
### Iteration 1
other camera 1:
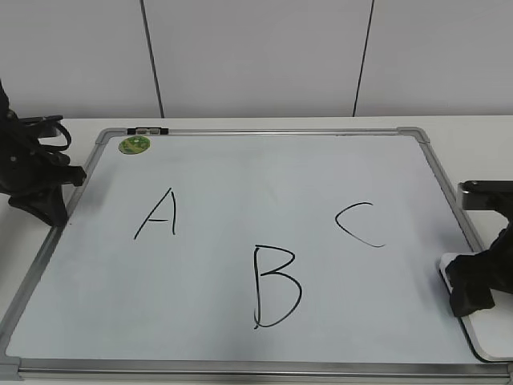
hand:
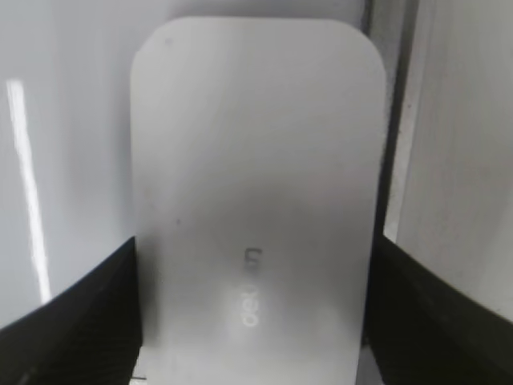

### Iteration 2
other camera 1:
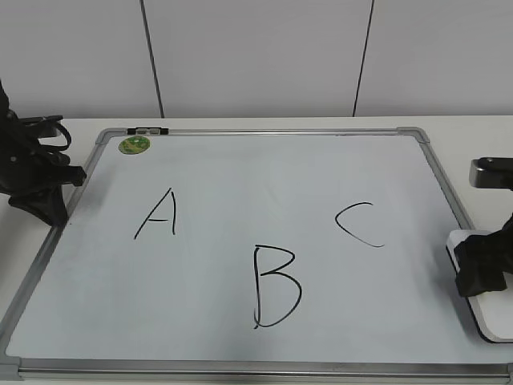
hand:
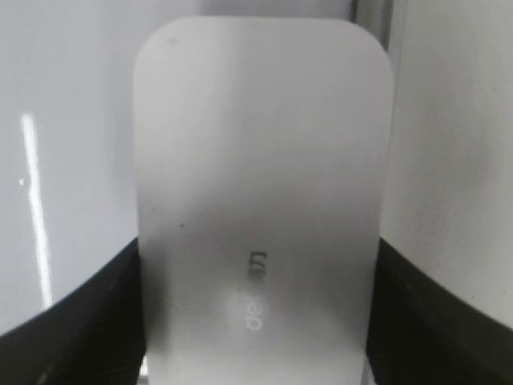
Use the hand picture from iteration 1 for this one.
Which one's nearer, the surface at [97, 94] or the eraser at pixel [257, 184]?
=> eraser at pixel [257, 184]
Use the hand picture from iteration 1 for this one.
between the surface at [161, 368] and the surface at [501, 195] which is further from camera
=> surface at [501, 195]
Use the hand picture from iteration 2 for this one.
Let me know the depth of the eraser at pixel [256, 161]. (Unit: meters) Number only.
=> 0.092
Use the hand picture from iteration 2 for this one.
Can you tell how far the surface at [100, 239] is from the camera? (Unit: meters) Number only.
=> 0.179
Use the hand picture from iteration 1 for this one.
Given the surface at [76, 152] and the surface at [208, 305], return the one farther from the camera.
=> surface at [76, 152]
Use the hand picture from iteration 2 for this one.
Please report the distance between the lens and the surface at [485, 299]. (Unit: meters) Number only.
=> 0.176
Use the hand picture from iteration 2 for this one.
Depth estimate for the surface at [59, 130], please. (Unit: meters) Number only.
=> 0.168
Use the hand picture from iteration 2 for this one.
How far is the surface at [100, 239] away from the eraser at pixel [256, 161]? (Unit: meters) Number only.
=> 0.116
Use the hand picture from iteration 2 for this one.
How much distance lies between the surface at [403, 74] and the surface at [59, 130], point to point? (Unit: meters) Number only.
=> 0.143
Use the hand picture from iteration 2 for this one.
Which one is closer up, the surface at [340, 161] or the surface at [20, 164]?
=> surface at [340, 161]
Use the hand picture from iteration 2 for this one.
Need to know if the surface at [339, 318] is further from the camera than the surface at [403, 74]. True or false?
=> false
